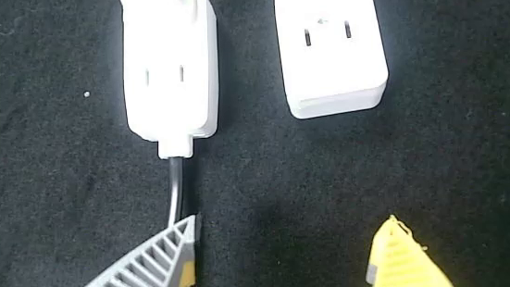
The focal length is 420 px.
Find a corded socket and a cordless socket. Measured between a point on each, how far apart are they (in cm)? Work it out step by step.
Corded socket: at (170, 68), depth ≈ 13.6 cm
Cordless socket: at (331, 34), depth ≈ 12.8 cm
Offset in the image plane ≈ 5.0 cm
Depth offset = 13.6 - 12.8 = 0.8 cm
Straight-line distance = √(offset in the image plane² + depth offset²) = √(5.0² + 0.8²) = 5.1 cm
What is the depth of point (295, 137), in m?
0.15
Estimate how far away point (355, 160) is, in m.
0.14
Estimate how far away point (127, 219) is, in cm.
15.3
